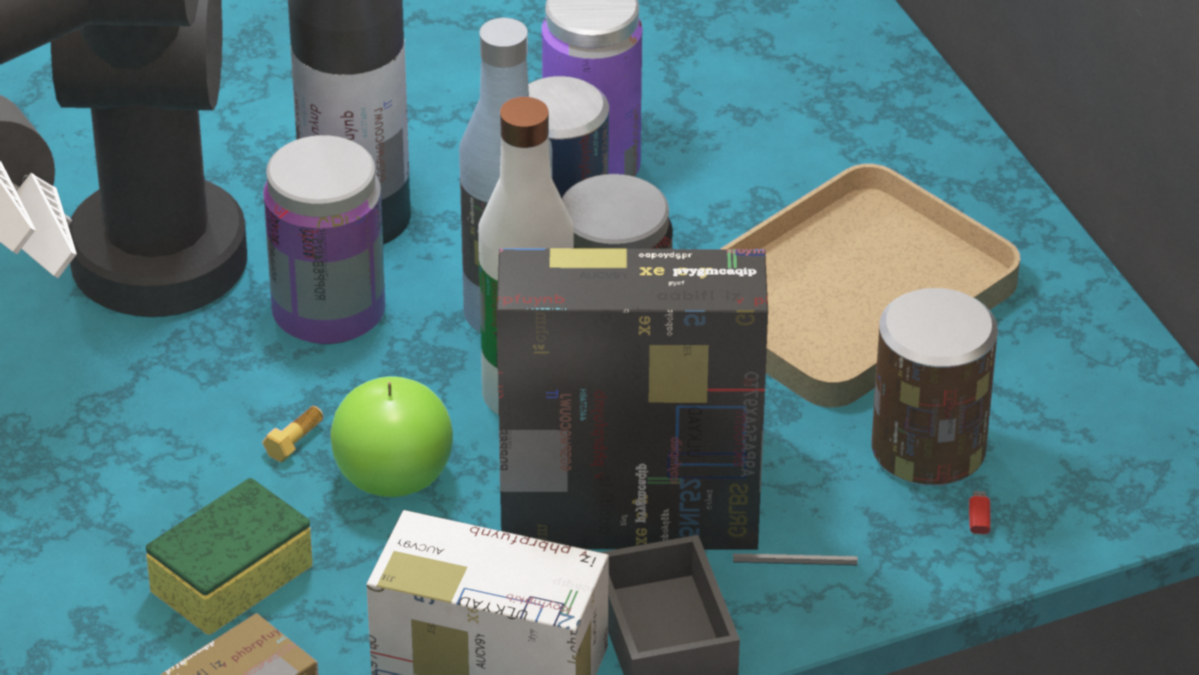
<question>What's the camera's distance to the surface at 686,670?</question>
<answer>Approximately 2.27 meters.</answer>
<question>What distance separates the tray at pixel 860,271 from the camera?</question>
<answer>2.57 meters or so.</answer>
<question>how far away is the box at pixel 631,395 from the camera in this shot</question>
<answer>Approximately 2.29 meters.</answer>
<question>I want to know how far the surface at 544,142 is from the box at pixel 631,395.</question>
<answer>roughly 0.17 meters</answer>
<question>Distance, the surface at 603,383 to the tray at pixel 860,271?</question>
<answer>Straight line: 0.35 meters.</answer>
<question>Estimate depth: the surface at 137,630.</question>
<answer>It's 2.32 meters away.</answer>
